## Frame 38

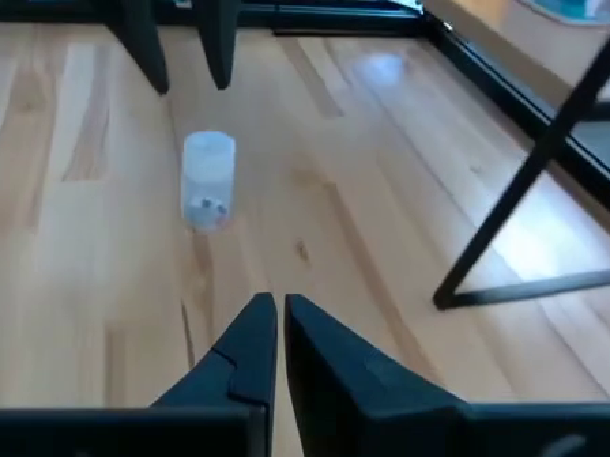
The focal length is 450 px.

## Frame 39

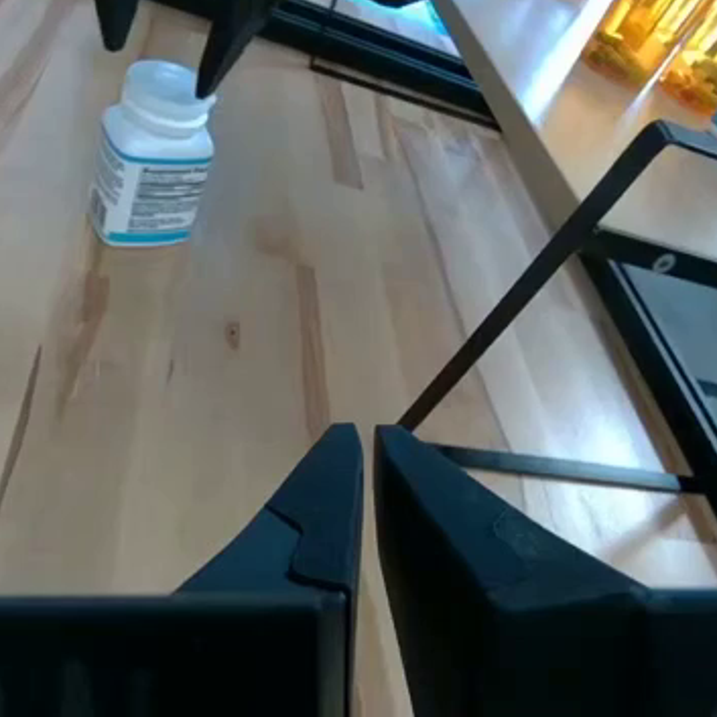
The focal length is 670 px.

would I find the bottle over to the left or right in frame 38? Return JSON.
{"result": "left"}
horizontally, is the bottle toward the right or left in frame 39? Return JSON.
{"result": "left"}
